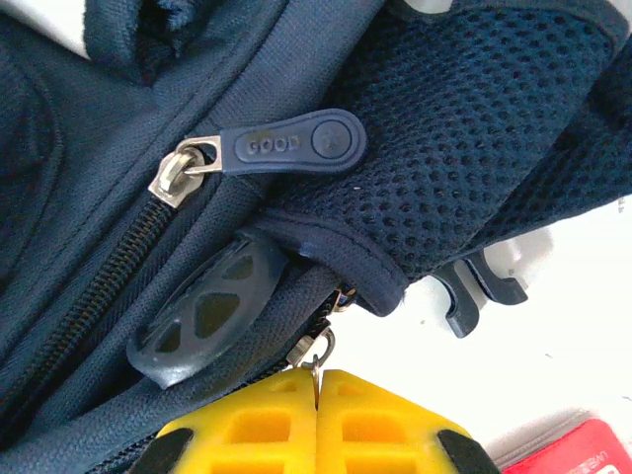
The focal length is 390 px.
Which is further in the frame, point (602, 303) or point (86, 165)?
point (602, 303)

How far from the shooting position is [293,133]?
0.089 m

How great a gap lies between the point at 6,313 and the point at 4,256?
0.013m

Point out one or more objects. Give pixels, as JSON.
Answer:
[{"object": "backpack", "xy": [474, 128]}]

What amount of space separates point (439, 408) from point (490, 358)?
0.084 feet

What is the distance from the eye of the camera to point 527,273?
141 mm

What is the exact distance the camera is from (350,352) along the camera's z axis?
14.7cm

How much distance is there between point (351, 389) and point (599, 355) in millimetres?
109

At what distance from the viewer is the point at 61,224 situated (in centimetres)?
9.3

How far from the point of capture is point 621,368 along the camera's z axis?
0.438 ft

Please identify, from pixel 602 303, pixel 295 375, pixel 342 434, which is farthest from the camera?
pixel 602 303

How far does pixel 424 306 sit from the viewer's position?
145 mm

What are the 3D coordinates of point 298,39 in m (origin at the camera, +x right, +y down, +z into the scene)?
(-0.004, -0.050, 0.096)

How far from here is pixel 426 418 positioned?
68 millimetres

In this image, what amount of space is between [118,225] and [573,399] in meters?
0.156

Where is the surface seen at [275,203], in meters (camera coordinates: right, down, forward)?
(-0.010, -0.009, 0.098)

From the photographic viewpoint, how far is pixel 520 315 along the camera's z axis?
140mm

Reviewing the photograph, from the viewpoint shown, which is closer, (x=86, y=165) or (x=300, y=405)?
(x=300, y=405)
